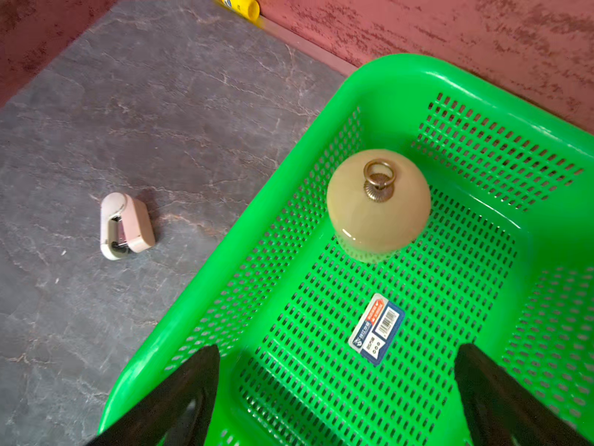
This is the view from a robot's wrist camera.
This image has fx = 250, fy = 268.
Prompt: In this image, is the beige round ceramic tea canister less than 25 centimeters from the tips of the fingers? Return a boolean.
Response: true

